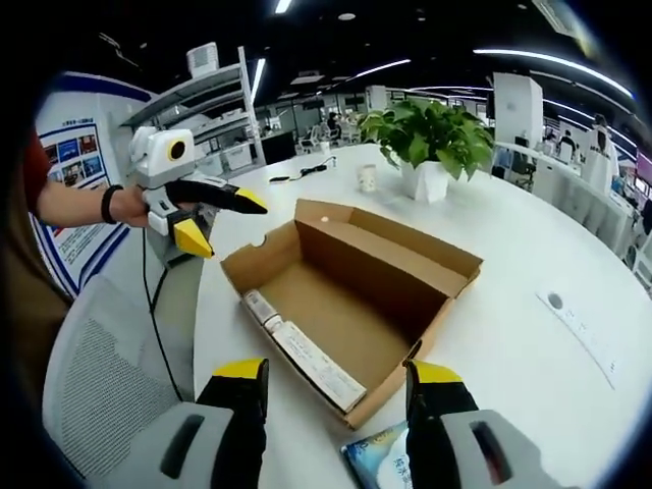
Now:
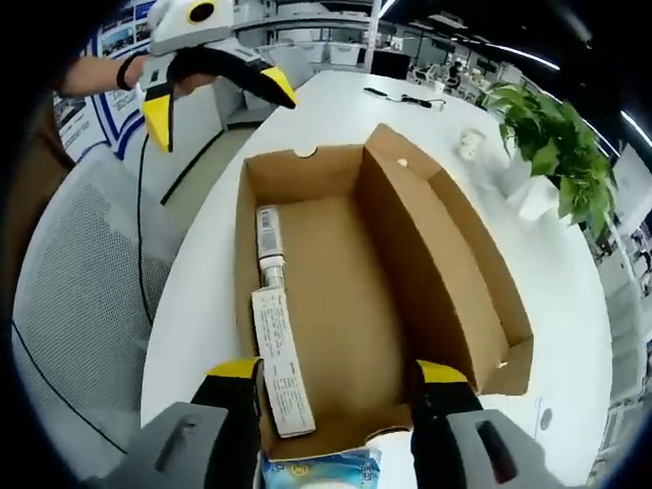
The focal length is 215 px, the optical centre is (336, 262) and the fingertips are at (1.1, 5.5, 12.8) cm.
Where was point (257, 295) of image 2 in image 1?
[276, 334]
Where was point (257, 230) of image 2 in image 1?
[251, 308]
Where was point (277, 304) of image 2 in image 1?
[293, 330]
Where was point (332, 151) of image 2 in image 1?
[278, 232]
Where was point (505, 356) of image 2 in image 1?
[466, 282]
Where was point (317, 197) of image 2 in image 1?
[281, 271]
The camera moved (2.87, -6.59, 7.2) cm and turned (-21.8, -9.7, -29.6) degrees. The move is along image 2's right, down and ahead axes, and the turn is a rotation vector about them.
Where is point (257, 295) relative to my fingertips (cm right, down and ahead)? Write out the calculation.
Same point in image 1: (276, 334)
Lens distortion: small
With the camera's turn undone = (276, 334) rotated by (21.8, 9.7, 29.6) degrees = (308, 225)
Shift in y = 225 − 295 = -70 px
Pixels from centre = 225 − 262 = -37 px
Depth = (focal length × move down − pixels from centre × move ahead) ÷ shift = (215 × (-6.59) − (-37) × 7.2) ÷ (-70) = (-1416.85 − (-266.4)) ÷ (-70) = -1150.45 ÷ (-70) = 16.4 cm
Right of the camera ≈ -6.4 cm
Down from the camera ≈ 2.7 cm
From the fingertips = (right, down, depth) − fingertips = (-6.4, 2.7, 16.4) − (1.1, 5.5, 12.8) = (-7.5, -2.8, 3.6) cm
Would closing now pinch that exact spot? no
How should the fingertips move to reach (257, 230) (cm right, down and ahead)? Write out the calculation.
Same point in image 1: (251, 308)
Lens distortion: too large to triangulate
Depth by eye ≈ 23.9 cm
Right of the camera ≈ -9.4 cm
Down from the camera ≈ -3.8 cm
From the fingertips = (right, down, depth) − fingertips = (-9.4, -3.8, 23.9) − (1.1, 5.5, 12.8) = (-10.5, -9.3, 11.1) cm
Would closing now pinch that exact spot? no
